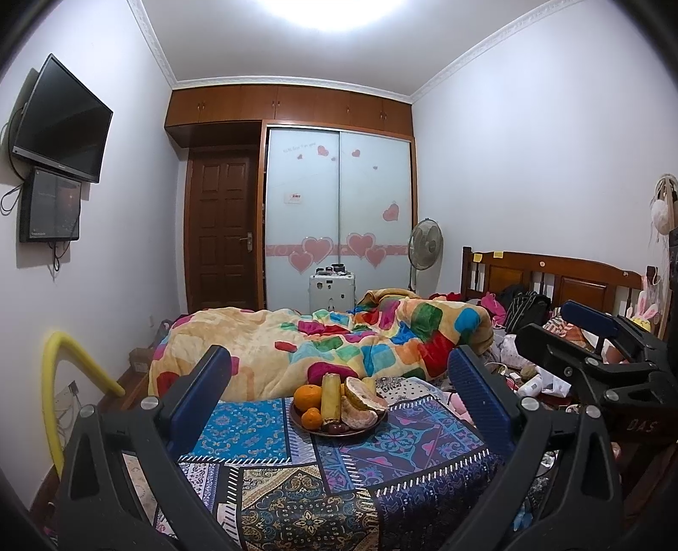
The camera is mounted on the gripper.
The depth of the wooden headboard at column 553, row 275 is 1104mm.
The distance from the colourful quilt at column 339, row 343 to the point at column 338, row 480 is 654mm.
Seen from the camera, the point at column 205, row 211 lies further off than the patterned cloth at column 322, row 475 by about 2273mm.
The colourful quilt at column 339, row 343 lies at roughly 947mm from the camera.
